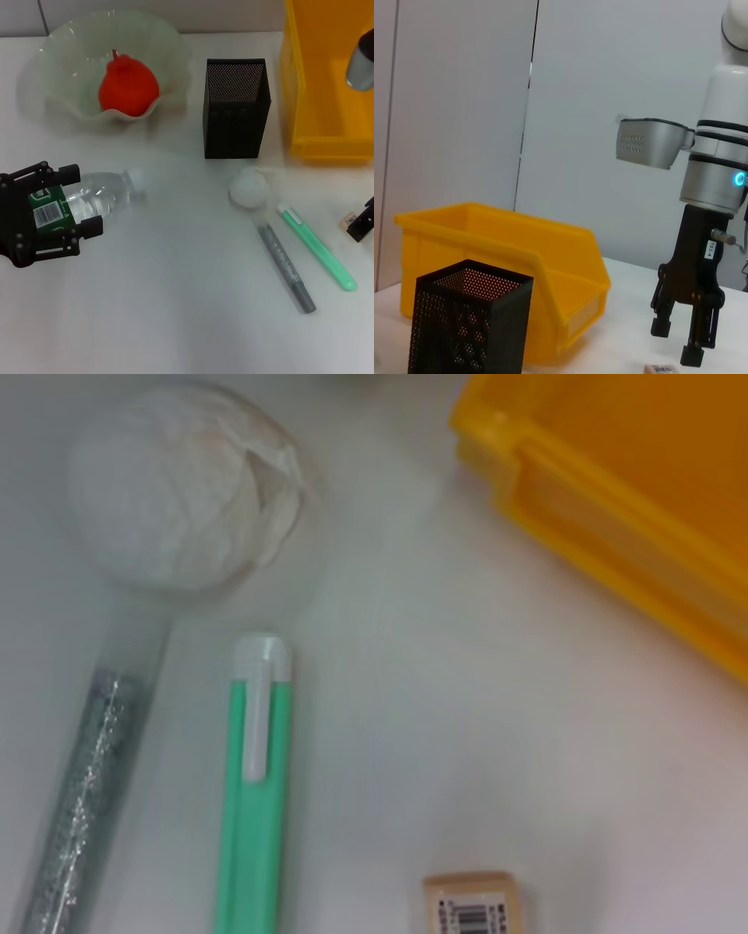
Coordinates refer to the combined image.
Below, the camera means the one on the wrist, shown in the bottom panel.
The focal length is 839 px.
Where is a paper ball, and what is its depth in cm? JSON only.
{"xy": [185, 487], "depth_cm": 20.6}
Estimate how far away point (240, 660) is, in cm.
21.9
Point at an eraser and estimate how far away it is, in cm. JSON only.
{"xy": [471, 910], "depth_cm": 20.4}
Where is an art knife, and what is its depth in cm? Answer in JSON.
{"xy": [254, 836], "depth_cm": 21.0}
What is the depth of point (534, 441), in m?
0.166
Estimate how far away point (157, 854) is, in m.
0.219
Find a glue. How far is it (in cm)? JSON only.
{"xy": [252, 794], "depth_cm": 21.1}
